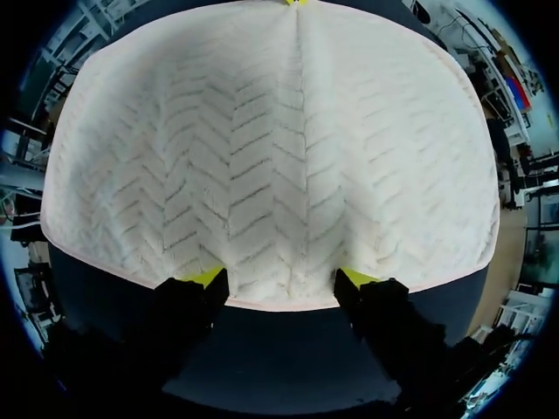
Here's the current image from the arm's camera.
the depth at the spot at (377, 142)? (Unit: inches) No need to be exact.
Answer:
about 5 in
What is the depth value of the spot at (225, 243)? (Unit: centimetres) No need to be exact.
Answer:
about 11 cm
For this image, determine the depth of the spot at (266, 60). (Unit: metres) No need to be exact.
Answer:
about 0.12 m
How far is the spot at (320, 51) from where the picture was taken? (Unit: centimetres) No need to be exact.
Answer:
about 12 cm
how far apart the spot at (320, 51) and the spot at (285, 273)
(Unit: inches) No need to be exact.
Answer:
about 7 in
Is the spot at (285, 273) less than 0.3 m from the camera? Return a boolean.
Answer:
true
